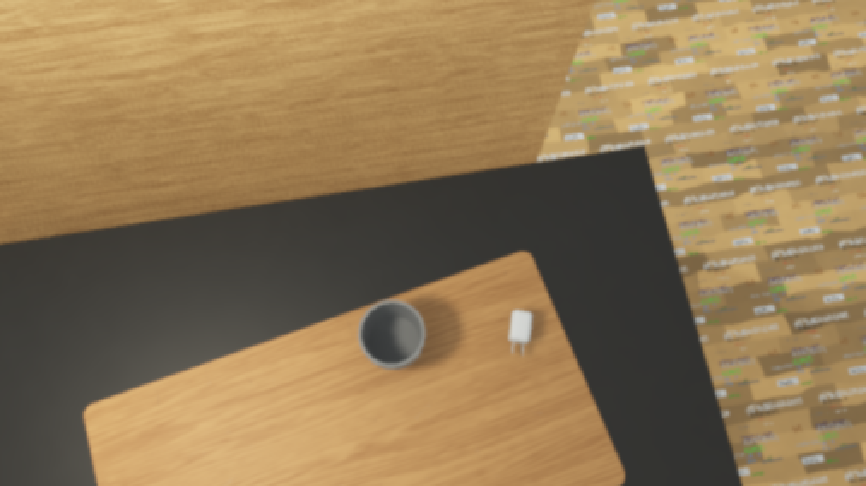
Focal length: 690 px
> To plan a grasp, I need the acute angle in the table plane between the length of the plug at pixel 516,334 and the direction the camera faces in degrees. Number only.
9
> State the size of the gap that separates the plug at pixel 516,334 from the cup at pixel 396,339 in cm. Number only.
10.9
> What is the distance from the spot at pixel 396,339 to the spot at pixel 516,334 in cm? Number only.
15.5
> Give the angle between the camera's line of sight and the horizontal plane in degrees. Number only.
73
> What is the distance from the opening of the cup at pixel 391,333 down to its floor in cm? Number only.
6.2
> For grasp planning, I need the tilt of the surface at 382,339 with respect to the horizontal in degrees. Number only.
0
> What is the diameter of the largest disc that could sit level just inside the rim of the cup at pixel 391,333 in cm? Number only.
7.4
